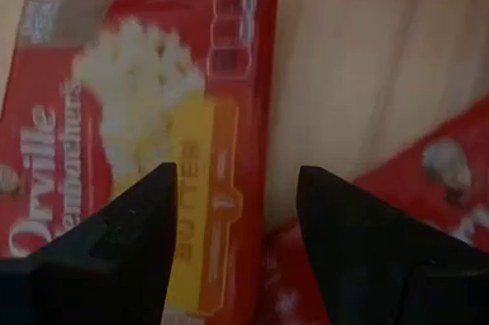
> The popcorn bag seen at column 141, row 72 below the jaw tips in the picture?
No.
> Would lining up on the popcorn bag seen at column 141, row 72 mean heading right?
No.
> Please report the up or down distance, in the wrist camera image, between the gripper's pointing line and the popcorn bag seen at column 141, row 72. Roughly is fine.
Up by 24 mm.
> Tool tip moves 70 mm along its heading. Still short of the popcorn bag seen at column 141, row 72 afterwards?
No.
